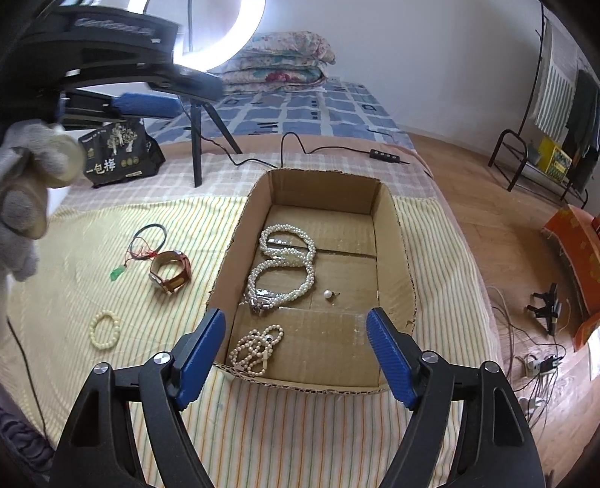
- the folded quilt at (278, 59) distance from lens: 0.801 m
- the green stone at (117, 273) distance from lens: 0.264 m
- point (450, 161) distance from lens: 1.218 m
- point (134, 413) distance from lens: 0.151 m
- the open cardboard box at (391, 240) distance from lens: 0.252 m
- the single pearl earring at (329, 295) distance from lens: 0.247 m
